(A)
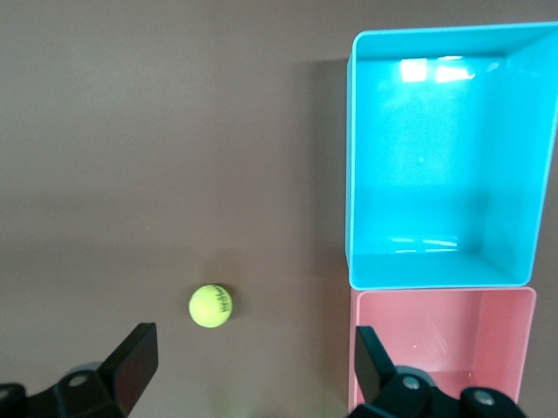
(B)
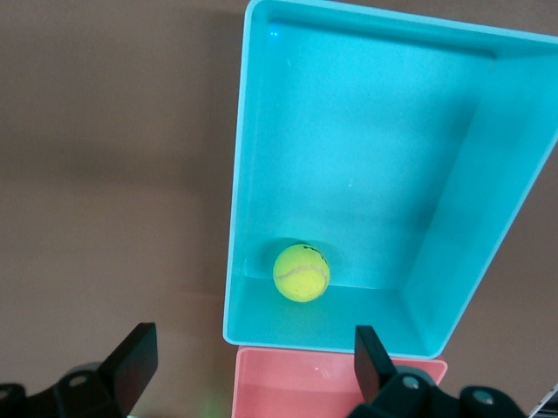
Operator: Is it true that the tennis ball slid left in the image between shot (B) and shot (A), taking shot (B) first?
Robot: Yes.
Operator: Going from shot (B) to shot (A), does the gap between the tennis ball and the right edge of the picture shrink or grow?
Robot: Grow.
